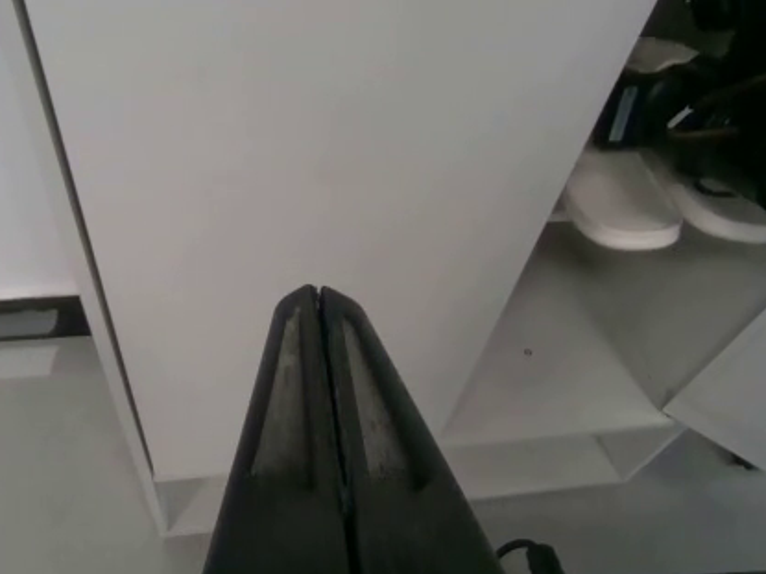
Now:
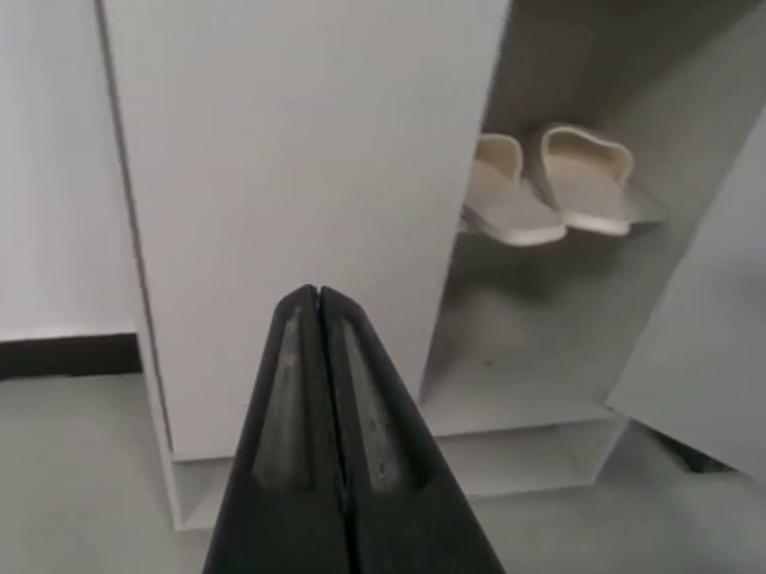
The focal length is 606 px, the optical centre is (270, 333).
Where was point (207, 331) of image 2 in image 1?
[195, 349]
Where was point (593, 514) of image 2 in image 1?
[628, 519]
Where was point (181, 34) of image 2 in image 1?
out of view
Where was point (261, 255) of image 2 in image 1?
[267, 262]
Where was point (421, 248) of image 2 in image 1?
[479, 250]
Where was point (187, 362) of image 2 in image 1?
[169, 383]
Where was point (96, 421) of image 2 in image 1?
[71, 398]
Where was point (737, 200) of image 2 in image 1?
out of view
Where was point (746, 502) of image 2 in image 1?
out of view
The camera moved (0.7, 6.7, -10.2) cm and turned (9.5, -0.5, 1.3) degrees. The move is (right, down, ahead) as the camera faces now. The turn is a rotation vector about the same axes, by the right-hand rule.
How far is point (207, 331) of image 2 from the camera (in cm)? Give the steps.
Match in image 1: (195, 349)
Lens distortion: small
Without the rotation = (195, 349) rotated by (-9.5, 0.5, -1.3) degrees = (201, 453)
Disparity in y = 453 - 331 = 122 px
Pixels from centre = 453 - 333 = 120 px
Depth = (focal length × move down - pixels from centre × move ahead) / disparity = (606 × 6.7 - 120 × (-10.2)) / 122 = (4060.2 - (-1224)) / 122 = 5284.2 / 122 = 43.3 cm
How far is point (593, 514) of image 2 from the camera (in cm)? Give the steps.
Match in image 1: (628, 519)
Lens distortion: small
Without the rotation = (628, 519) rotated by (-9.5, 0.5, -1.3) degrees = (665, 628)
Disparity in y = 628 - 514 = 114 px
Pixels from centre = 628 - 333 = 295 px
Depth = (focal length × move down - pixels from centre × move ahead) / disparity = (606 × 6.7 - 295 × (-10.2)) / 114 = (4060.2 - (-3009)) / 114 = 7069.2 / 114 = 62.0 cm
